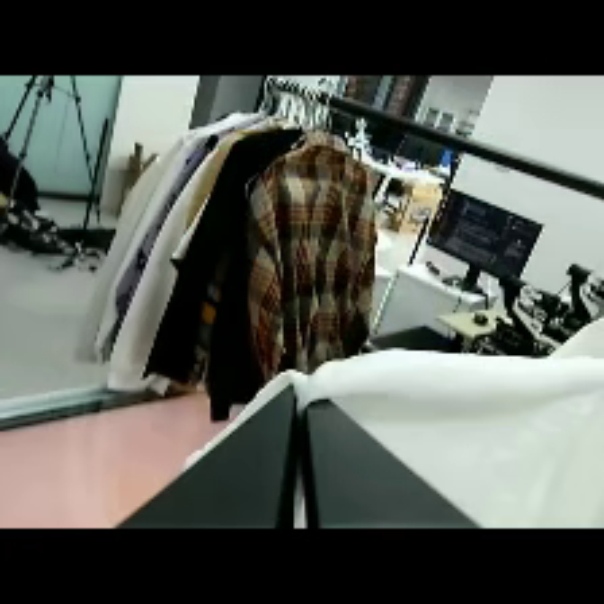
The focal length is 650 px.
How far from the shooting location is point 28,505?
38.78 inches

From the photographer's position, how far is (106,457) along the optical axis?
115.0cm

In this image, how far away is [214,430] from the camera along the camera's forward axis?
1327mm

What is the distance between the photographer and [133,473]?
44.44 inches

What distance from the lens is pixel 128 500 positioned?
1.062m
